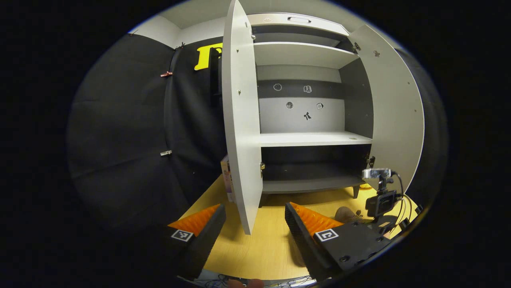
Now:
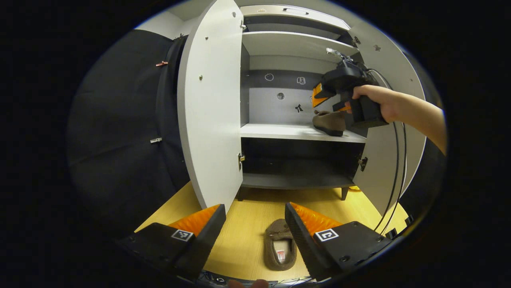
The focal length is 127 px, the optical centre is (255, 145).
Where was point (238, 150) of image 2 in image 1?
[259, 159]
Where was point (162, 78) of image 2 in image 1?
[168, 89]
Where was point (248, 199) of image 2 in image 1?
[267, 204]
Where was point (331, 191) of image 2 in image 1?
[343, 191]
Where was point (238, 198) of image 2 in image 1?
[260, 204]
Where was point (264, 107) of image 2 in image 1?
[274, 116]
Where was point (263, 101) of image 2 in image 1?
[273, 111]
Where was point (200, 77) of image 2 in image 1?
[239, 92]
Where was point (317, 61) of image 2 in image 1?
[321, 69]
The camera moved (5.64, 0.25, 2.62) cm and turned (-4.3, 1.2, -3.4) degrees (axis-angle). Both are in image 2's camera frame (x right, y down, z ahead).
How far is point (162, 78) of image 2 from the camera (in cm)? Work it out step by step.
Match in image 1: (168, 89)
Lens distortion: too large to triangulate
Depth ≈ 65.4 cm
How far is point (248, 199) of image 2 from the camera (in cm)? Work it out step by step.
Match in image 1: (267, 204)
Lens distortion: too large to triangulate
Depth ≈ 49.8 cm
